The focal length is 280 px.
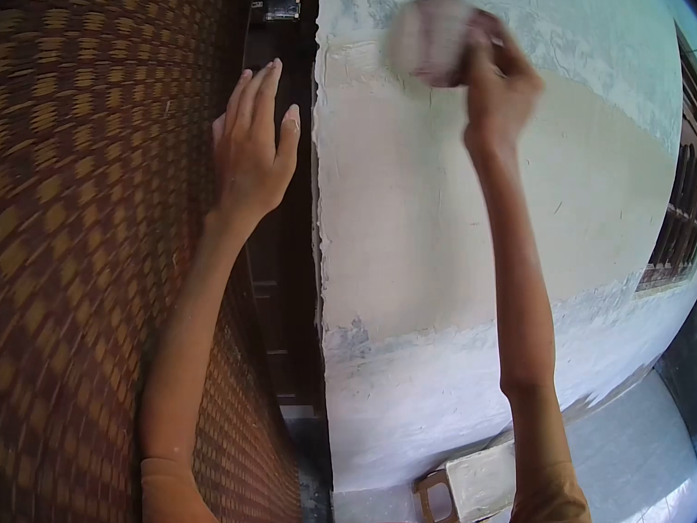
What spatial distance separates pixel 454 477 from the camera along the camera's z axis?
2.485 ft

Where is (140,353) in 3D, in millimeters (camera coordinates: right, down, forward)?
(-202, 88, 210)

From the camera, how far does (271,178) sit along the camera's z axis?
9.56 inches

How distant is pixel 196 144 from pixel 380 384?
531 millimetres

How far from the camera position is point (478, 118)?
180 millimetres

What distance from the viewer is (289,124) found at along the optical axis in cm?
23.8

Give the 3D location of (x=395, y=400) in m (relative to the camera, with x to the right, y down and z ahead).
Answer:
(0.109, 0.314, 0.583)

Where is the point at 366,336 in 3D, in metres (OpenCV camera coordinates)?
(0.030, 0.124, 0.455)

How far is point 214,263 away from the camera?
0.23 m

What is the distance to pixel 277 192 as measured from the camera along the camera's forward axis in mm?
255

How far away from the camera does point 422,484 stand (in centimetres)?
107.9

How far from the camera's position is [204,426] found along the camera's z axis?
32.9 centimetres

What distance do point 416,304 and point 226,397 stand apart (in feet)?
1.23

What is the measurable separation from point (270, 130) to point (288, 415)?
1.59m

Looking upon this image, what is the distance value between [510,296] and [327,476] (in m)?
1.42

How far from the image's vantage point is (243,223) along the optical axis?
0.794 ft
